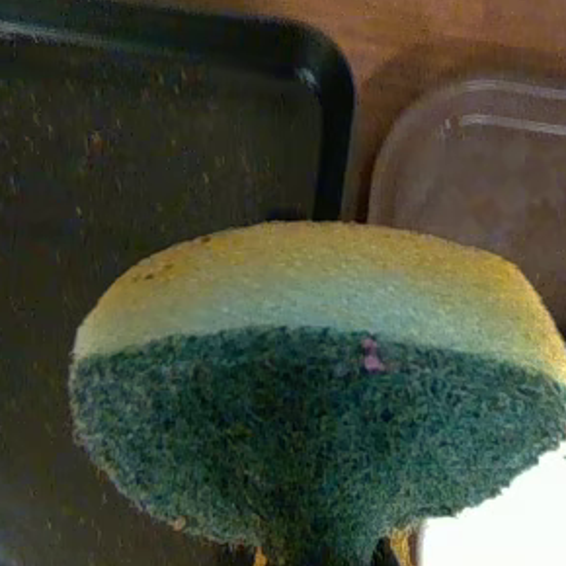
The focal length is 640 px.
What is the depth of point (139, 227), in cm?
25.9
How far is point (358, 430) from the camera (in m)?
0.071
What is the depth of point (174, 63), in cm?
25.0
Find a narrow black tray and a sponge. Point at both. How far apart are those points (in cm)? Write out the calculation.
Narrow black tray: pixel (32, 133), depth ≈ 25.0 cm
Sponge: pixel (319, 375), depth ≈ 6.9 cm
Offset across the image ≈ 14.7 cm
Depth offset = 25.0 - 6.9 = 18.1 cm
Distance = √(offset across the image² + depth offset²) = √(14.7² + 18.1²) = 23.3 cm
